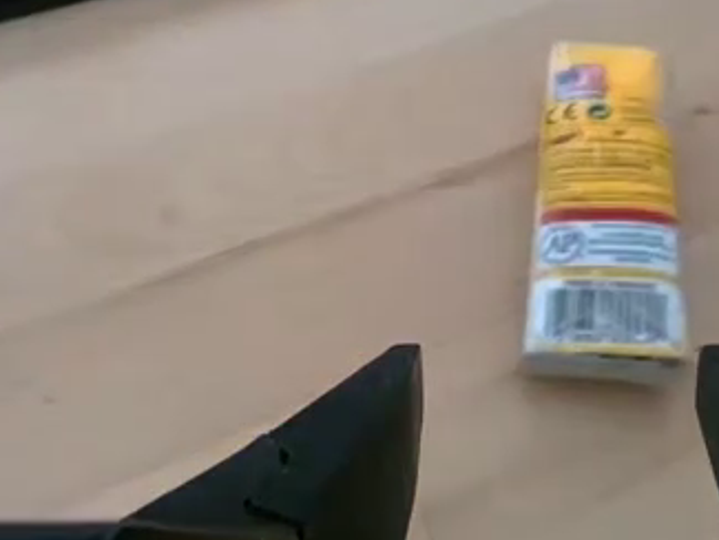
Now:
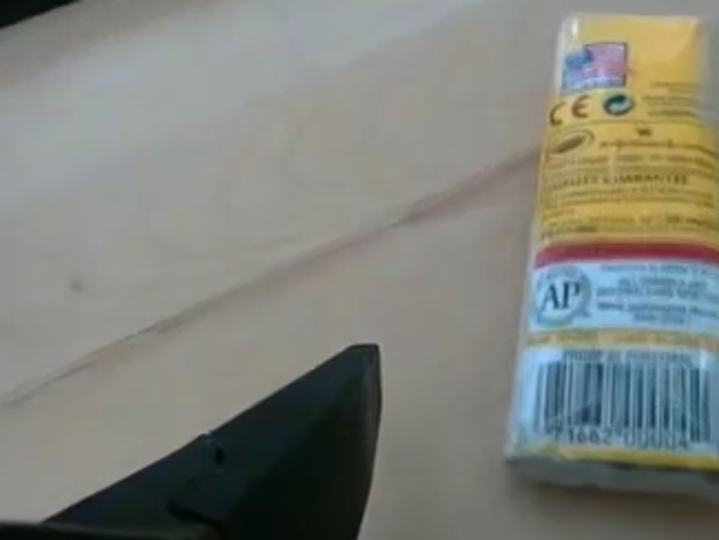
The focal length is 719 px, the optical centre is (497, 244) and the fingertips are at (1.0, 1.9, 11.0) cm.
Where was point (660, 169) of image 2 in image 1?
[632, 159]
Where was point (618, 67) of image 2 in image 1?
[598, 83]
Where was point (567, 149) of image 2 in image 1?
[562, 141]
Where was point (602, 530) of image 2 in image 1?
[588, 408]
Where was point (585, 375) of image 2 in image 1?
[581, 297]
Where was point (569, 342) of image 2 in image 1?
[569, 275]
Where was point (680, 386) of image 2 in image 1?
[647, 304]
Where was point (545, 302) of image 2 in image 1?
[550, 248]
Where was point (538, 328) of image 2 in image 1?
[545, 265]
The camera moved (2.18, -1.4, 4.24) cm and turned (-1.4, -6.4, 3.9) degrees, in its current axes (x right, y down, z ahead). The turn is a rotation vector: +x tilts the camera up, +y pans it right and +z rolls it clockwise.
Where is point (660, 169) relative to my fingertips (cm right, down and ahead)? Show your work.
In image 1: (632, 159)
Lens distortion: small
Corrected for the turn = (632, 159) rotated by (1.4, 6.4, -3.9) degrees = (711, 126)
Disparity in x = 711 - 660 = 51 px
Pixels from centre = 711 - 497 = 214 px
Depth = (focal length * move right - pixels from centre * move ahead) / disparity = (719 * 2.18 - 214 * 4.24) / 51 = (1567.42 - 907.36) / 51 = 660.06 / 51 = 12.9 cm
Right of the camera = (x - centre x) * depth / focal length = (660 - 497) * 12.9 / 719 = 2.9 cm
Down from the camera = (y - centre y) * depth / focal length = (169 - 244) * 12.9 / 719 = -1.3 cm
From the fingertips = (right, down, depth) - fingertips = (2.9, -1.3, 12.9) - (1.0, 1.9, 11.0) = (1.9, -3.2, 1.9) cm
Between the fingers? no
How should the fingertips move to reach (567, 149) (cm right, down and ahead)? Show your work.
In image 1: (562, 141)
Lens distortion: small
Corrected for the turn = (562, 141) rotated by (1.4, 6.4, -3.9) degrees = (637, 114)
Disparity in x = 637 - 567 = 70 px
Pixels from centre = 637 - 497 = 140 px
Depth = (focal length * move right - pixels from centre * move ahead) / disparity = (719 * 2.18 - 140 * 4.24) / 70 = (1567.42 - 593.6) / 70 = 973.82 / 70 = 13.9 cm
Right of the camera = (x - centre x) * depth / focal length = (567 - 497) * 13.9 / 719 = 1.4 cm
Down from the camera = (y - centre y) * depth / focal length = (149 - 244) * 13.9 / 719 = -1.8 cm
From the fingertips = (right, down, depth) - fingertips = (1.4, -1.8, 13.9) - (1.0, 1.9, 11.0) = (0.4, -3.7, 2.9) cm
Between the fingers? no
